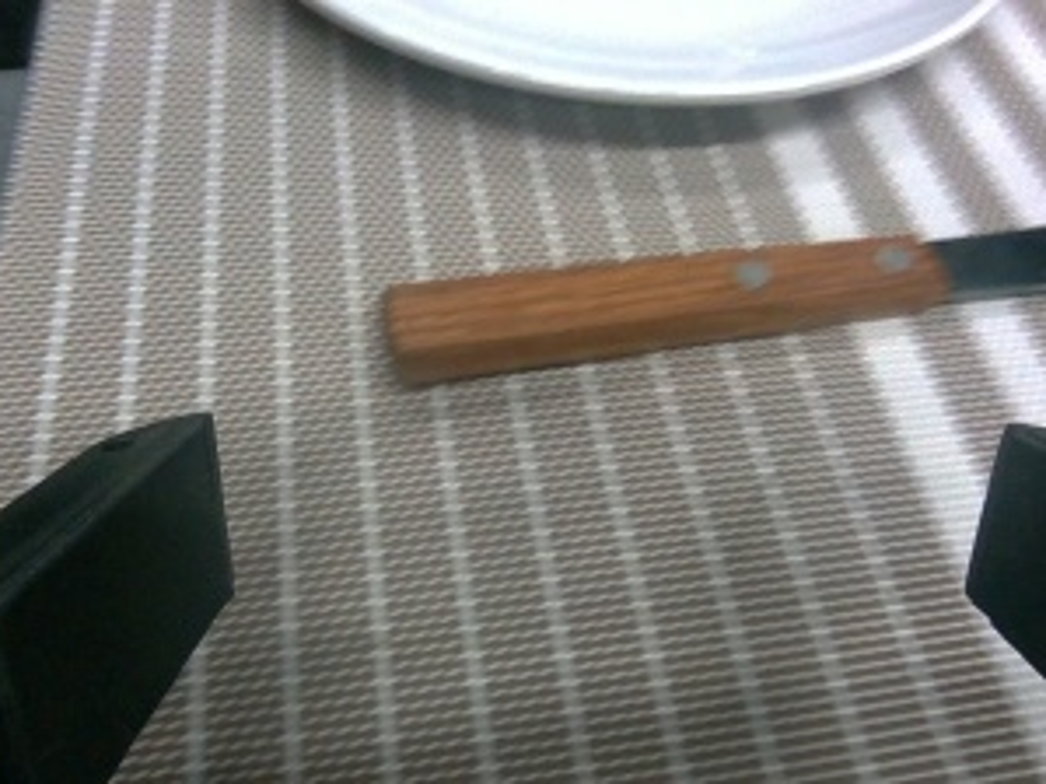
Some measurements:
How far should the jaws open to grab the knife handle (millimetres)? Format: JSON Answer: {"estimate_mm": 15}
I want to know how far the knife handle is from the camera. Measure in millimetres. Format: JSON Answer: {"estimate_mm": 128}
